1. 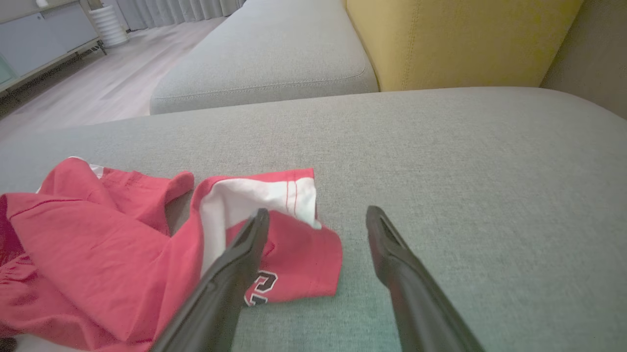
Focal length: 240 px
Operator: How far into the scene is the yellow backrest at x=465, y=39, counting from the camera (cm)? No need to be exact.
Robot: 40 centimeters
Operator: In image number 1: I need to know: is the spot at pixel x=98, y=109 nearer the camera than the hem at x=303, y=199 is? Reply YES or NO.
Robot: NO
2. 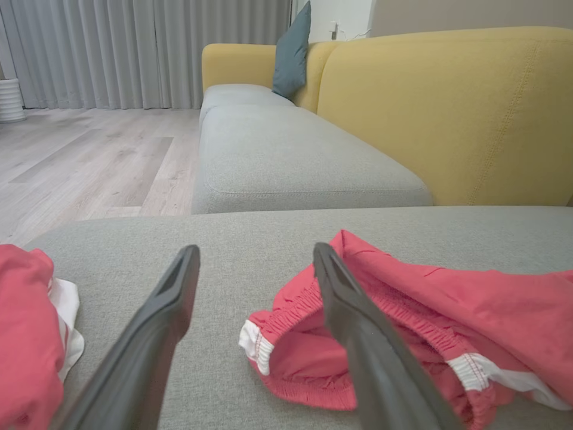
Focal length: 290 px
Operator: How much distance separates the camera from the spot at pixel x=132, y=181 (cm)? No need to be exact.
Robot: 144 centimeters
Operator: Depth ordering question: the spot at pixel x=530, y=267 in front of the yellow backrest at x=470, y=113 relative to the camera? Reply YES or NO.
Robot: YES
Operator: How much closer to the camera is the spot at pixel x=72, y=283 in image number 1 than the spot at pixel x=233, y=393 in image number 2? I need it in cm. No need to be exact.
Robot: 6 centimeters
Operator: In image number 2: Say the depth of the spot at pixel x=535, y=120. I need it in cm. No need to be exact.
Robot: 61 centimeters
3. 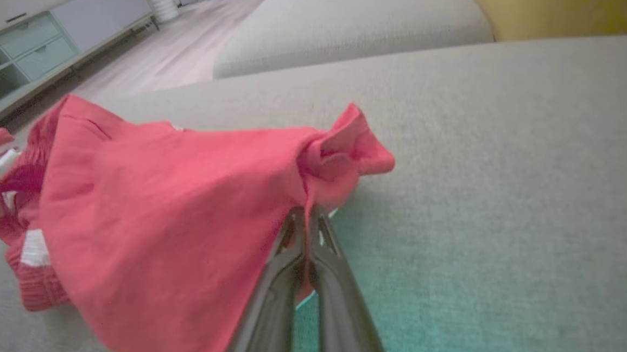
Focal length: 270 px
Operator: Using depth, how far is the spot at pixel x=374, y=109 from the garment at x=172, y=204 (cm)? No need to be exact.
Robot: 18 centimeters
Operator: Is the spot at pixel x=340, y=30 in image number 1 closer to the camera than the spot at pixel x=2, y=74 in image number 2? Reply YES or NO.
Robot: YES
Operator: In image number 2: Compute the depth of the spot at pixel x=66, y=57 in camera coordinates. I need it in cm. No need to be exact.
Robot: 294 centimeters
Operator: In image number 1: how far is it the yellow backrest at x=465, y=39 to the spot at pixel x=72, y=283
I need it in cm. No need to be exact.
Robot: 59 centimeters
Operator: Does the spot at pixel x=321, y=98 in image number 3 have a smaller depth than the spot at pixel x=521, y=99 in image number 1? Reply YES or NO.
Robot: YES
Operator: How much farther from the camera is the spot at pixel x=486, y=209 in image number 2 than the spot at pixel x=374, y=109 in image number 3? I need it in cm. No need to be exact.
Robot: 31 centimeters
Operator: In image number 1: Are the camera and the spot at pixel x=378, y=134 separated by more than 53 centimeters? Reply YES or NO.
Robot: NO
